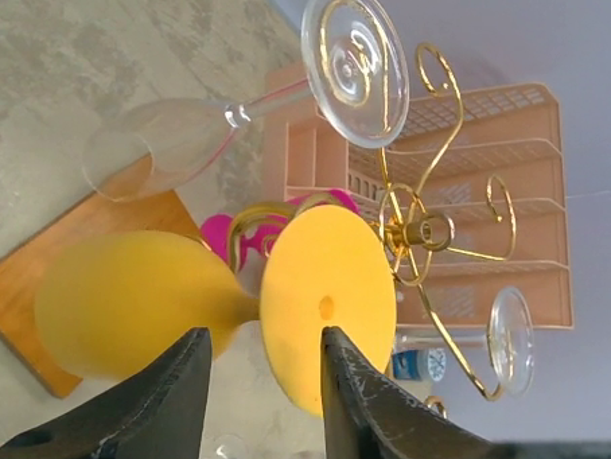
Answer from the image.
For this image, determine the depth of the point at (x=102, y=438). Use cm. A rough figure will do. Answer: I'd estimate 7 centimetres.
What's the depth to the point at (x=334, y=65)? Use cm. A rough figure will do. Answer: 21 centimetres from the camera.
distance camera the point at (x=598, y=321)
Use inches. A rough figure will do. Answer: I'd say 34 inches.
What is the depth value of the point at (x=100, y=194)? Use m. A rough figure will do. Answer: Roughly 0.47 metres from the viewpoint.
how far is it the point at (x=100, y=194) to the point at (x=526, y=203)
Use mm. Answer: 544 millimetres
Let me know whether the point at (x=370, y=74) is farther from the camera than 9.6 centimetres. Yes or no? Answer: Yes
